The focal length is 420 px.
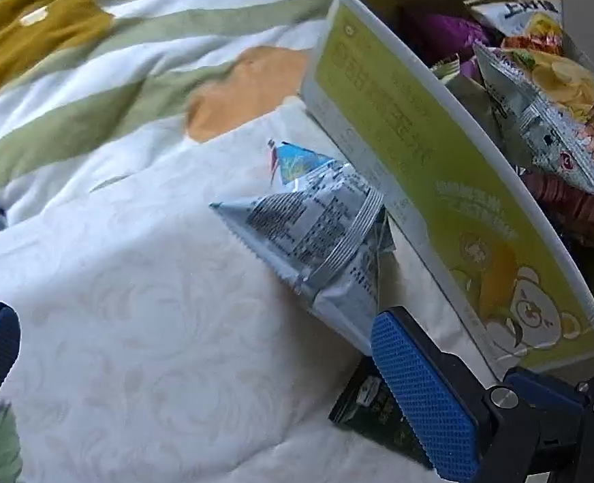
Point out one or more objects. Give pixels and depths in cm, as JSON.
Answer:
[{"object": "dark green packet", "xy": [377, 411], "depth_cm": 27.1}]

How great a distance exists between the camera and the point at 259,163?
333 millimetres

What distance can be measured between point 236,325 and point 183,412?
0.067 meters

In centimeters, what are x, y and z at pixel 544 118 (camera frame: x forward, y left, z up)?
(22.7, -16.2, 6.9)

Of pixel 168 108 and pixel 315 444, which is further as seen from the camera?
pixel 168 108

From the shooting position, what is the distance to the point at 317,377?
0.274 metres

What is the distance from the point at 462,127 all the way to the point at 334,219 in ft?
0.325

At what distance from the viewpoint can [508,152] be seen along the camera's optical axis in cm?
26.6

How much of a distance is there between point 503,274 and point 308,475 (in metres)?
0.182

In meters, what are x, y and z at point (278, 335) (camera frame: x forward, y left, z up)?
(0.278, 0.010, -0.063)

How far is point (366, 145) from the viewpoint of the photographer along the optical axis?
323mm

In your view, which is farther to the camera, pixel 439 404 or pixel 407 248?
pixel 407 248

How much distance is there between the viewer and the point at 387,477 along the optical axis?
0.862ft

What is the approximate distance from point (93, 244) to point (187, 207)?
73mm

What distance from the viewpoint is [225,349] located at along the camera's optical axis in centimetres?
26.4

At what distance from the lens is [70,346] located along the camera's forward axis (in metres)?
0.230

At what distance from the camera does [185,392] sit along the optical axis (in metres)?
0.245
